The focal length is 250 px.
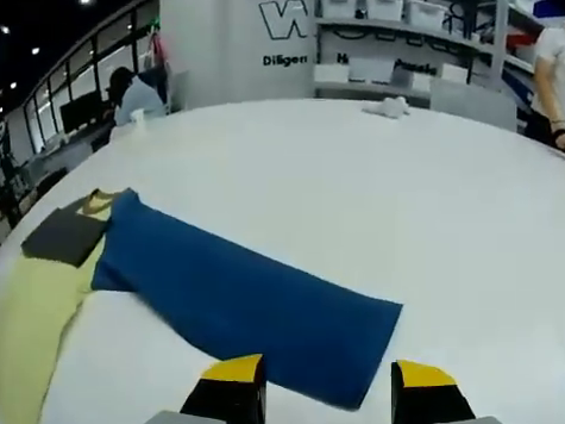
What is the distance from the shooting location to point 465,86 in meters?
0.752

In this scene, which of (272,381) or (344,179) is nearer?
(272,381)

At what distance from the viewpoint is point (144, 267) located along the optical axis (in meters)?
0.229

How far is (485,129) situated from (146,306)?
1.038m

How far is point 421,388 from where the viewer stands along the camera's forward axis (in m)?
0.061

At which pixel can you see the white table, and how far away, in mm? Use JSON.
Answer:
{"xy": [462, 209], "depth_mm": 267}

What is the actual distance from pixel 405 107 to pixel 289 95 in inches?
79.22

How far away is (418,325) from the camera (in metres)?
0.153

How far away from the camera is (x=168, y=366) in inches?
5.83

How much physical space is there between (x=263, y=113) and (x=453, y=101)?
2.511 feet

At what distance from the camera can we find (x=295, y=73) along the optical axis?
7.504ft

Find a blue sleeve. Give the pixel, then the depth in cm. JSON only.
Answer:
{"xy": [246, 293], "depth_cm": 19.6}

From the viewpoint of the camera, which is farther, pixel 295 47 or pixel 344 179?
pixel 295 47

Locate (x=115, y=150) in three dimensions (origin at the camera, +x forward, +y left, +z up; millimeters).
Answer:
(706, 572, 225)

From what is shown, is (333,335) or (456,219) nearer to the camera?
(333,335)

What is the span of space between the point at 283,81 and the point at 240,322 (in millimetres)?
2611

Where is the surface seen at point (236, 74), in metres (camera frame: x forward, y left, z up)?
(2.382, 0.537, 1.473)

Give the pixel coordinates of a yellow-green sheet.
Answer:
(27,317)

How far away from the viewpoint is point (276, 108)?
78.6 cm

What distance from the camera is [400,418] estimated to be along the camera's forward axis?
0.053 m
